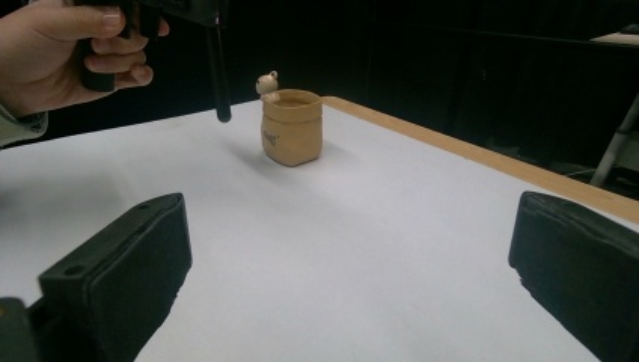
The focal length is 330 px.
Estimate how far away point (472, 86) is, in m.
1.418
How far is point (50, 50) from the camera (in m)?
0.257
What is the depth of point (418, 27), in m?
1.271
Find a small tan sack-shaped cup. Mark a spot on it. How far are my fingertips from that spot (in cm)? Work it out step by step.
Where the fingertips would meet: at (344, 200), depth ~ 11.2 cm
Small tan sack-shaped cup: at (291, 128), depth ~ 38.8 cm
Forward = object depth - fingertip depth = 38.8 - 11.2 = 27.6 cm
Right of the fingertips ~ -4.1 cm
Down from the fingertips ~ -6.8 cm
Distance = sqrt(forward**2 + right**2 + down**2) = sqrt(27.6**2 + (-4.1)**2 + (-6.8)**2) = 28.7 cm
